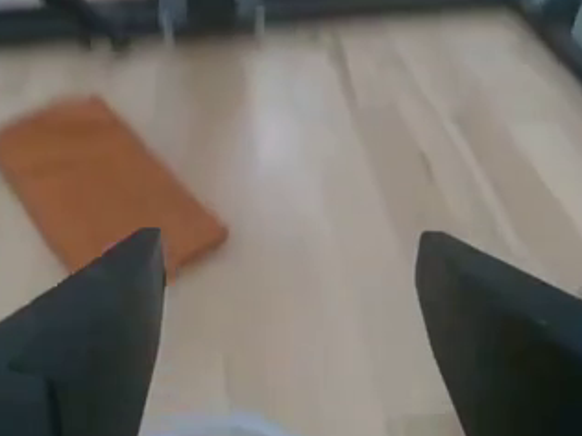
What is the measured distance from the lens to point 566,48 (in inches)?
25.55

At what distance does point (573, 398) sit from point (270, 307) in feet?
1.179

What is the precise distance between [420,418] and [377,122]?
290 mm

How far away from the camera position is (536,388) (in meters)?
0.078

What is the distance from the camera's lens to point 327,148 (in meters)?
0.548

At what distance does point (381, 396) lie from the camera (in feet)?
1.260

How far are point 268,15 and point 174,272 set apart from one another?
38.5 centimetres

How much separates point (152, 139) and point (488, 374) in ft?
1.634

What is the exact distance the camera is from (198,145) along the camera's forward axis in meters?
0.546

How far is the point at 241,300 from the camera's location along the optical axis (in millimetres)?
429

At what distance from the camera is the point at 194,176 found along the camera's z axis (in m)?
0.518

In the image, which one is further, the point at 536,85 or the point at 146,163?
the point at 536,85

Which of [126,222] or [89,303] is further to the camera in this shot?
[126,222]

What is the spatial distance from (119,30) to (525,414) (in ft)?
2.208

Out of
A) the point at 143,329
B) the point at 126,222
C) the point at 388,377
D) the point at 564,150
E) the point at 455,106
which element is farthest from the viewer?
the point at 455,106

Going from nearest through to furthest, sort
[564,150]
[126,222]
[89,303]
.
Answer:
[89,303]
[126,222]
[564,150]

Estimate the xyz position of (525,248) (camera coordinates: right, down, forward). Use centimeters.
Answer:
(17.5, 2.2, 47.2)

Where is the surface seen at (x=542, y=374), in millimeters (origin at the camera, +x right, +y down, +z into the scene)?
(30, 19, 76)

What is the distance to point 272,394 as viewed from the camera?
382mm

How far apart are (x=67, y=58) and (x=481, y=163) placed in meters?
0.450

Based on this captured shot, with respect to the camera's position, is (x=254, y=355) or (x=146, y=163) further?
(x=146, y=163)

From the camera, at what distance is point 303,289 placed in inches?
17.24

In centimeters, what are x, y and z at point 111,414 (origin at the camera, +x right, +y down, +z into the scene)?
(-2.4, 2.6, 8.0)
